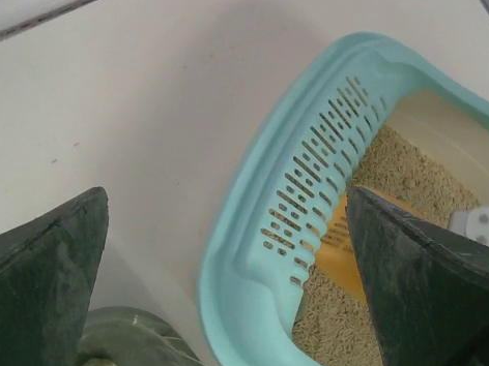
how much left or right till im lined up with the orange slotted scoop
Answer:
That's 9.5 cm to the right.
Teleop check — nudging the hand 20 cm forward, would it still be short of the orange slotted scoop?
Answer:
nope
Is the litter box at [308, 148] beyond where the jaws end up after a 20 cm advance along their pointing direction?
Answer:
nope
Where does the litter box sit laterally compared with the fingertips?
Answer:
Approximately 6.0 cm to the right.
